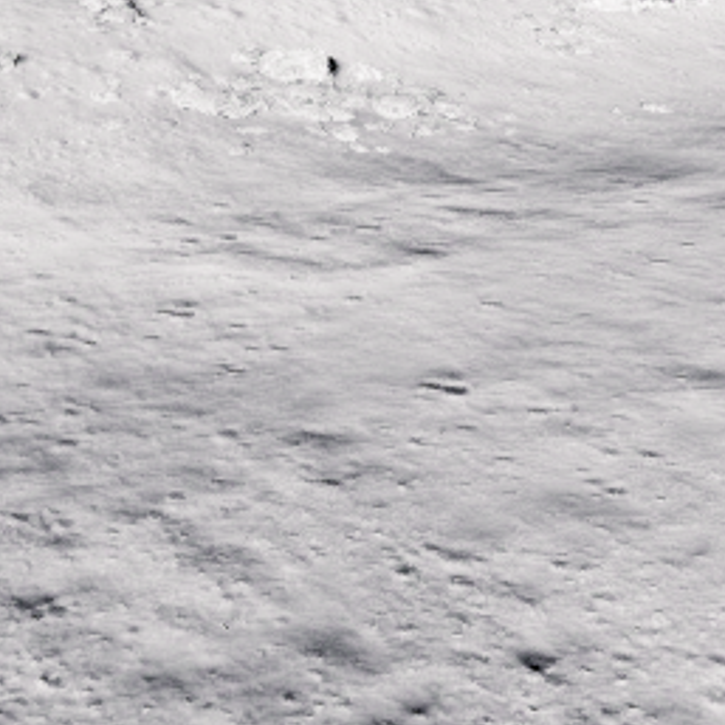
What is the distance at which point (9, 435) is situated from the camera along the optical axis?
48.2 ft

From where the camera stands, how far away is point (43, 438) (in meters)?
14.5

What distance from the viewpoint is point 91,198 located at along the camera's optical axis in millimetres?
25471

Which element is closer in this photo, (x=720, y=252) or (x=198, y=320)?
(x=198, y=320)

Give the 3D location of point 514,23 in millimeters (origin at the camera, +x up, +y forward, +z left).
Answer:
(15882, 40786, -7153)

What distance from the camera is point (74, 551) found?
1181 centimetres

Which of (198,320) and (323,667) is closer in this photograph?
(323,667)

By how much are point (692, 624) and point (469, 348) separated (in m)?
7.21

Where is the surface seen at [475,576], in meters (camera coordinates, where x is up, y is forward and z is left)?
(-2.50, 10.84, -1.36)

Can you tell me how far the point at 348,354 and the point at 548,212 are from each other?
367 inches

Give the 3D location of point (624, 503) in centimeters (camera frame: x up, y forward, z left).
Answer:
(-184, 1194, -350)

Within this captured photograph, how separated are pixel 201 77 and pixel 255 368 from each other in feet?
64.4

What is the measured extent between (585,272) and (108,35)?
24.1 m

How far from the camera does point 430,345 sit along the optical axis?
1647 centimetres

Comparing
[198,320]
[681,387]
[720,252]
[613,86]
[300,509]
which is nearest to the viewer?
[300,509]

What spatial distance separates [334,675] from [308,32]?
108 ft

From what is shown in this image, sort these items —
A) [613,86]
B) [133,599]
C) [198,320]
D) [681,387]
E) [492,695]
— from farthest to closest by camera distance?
1. [613,86]
2. [198,320]
3. [681,387]
4. [133,599]
5. [492,695]

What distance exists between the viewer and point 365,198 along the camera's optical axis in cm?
2526

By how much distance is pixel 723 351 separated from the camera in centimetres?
1559

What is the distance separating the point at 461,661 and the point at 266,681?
6.65 ft

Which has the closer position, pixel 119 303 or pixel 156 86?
pixel 119 303

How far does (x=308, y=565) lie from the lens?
11232 mm

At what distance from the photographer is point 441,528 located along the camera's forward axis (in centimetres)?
1168
